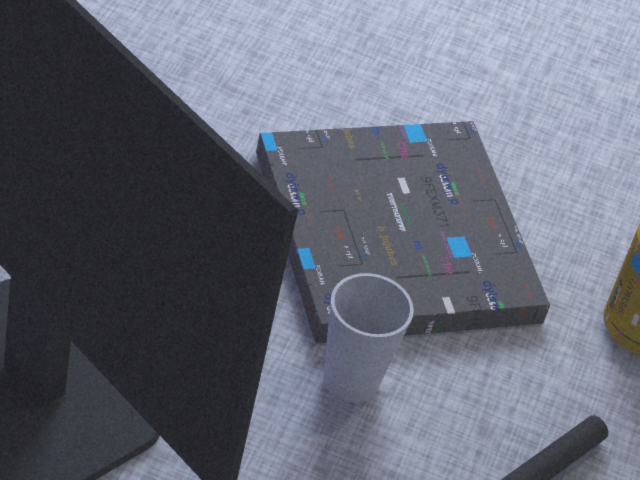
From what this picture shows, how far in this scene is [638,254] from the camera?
1.782 meters

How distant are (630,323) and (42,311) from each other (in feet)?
1.836

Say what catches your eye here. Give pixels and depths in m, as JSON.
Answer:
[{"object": "box", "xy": [404, 223], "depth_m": 1.879}]

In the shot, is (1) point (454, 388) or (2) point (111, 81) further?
(1) point (454, 388)

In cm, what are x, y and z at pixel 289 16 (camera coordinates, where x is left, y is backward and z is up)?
(3.3, -210.2, 23.9)

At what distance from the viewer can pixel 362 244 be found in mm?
1851

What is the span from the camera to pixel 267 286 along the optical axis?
51.44 inches

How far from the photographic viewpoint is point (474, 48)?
2.116 metres

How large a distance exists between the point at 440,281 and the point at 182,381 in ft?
1.462

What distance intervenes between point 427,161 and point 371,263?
157mm

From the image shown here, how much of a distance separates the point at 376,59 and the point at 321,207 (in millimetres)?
264

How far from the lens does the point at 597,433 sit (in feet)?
5.733

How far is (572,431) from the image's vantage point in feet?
5.722

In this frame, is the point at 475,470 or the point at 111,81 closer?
the point at 111,81

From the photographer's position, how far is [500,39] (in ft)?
7.001

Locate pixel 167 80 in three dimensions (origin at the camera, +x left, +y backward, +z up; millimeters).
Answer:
(155, -2003, 162)

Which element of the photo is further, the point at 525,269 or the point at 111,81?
the point at 525,269

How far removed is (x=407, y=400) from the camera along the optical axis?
5.799 ft
